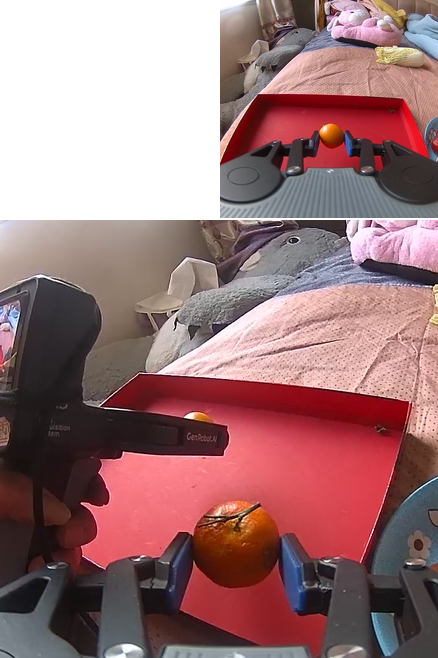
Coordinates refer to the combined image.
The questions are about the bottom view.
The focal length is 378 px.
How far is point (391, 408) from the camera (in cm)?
31.4
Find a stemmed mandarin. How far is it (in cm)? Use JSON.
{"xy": [236, 544], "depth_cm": 12.5}
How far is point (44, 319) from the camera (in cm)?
13.1
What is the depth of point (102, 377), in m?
1.09
